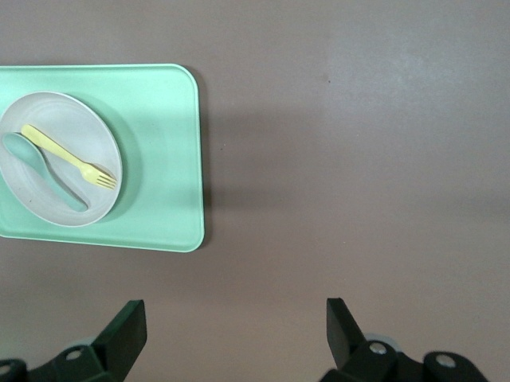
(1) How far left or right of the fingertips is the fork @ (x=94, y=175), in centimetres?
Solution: For the fork @ (x=94, y=175): 22.2 cm to the left.
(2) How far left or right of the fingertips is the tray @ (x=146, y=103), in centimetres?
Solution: For the tray @ (x=146, y=103): 13.7 cm to the left.
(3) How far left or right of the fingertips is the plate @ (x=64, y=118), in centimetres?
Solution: For the plate @ (x=64, y=118): 26.2 cm to the left.
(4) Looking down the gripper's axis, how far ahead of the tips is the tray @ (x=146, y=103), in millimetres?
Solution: 273 mm forward.
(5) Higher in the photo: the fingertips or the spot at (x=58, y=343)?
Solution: In the photo, the fingertips appear higher than the spot at (x=58, y=343).
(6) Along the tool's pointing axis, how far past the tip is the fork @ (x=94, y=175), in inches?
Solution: Looks like 11.4 in.
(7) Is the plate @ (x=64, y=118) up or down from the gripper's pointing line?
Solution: In gripper coordinates, pointing straight at the plate @ (x=64, y=118) requires the gripper to move up.
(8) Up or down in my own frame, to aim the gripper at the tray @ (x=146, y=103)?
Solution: In gripper coordinates, the vertical direction toward the tray @ (x=146, y=103) is up.
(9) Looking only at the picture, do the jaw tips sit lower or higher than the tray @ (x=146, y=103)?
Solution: In the picture, the jaw tips appear lower than the tray @ (x=146, y=103).
